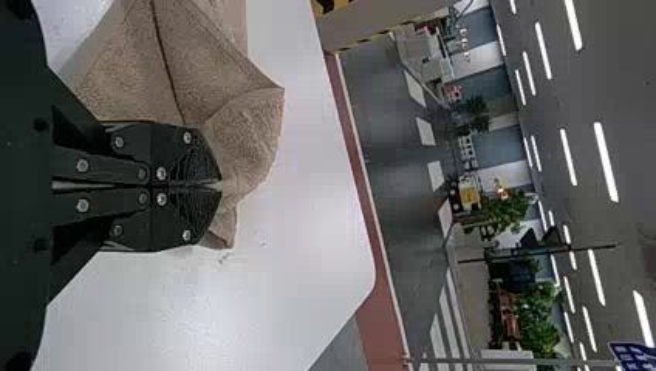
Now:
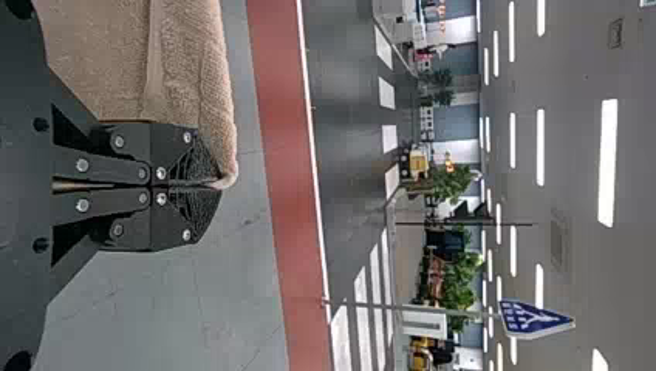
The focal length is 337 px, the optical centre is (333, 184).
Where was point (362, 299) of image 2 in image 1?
[441, 352]
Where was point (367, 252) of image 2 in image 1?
[436, 297]
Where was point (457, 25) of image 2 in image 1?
[481, 53]
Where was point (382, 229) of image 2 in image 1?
[446, 270]
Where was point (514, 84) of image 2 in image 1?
[557, 100]
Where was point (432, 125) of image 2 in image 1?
[473, 153]
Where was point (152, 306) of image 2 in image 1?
out of view
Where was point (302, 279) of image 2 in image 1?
[381, 337]
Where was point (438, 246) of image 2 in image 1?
[504, 279]
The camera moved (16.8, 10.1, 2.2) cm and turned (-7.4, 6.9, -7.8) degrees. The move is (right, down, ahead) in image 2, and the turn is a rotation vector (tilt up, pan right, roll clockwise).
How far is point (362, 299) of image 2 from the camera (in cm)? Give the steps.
Same point in image 1: (441, 352)
Lens distortion: small
Without the rotation = (441, 352) rotated by (7.4, -6.9, 7.8) degrees = (374, 306)
Shift in x = 374 - 362 = 12 px
Pixels from centre = 374 - 333 = 41 px
Depth = (focal length × move right - pixels from centre × move ahead) / shift = (337 × 16.8 - 41 × 2.2) / 12 = (5661.6 - 90.2) / 12 = 5571.4 / 12 = 464.3 cm
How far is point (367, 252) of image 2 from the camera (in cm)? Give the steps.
Same point in image 1: (436, 297)
Lens distortion: small
Without the rotation = (436, 297) rotated by (7.4, -6.9, 7.8) degrees = (378, 258)
Shift in x = 378 - 367 = 11 px
Pixels from centre = 378 - 333 = 45 px
Depth = (focal length × move right - pixels from centre × move ahead) / shift = (337 × 16.8 - 45 × 2.2) / 11 = (5661.6 - 99) / 11 = 5562.6 / 11 = 505.7 cm
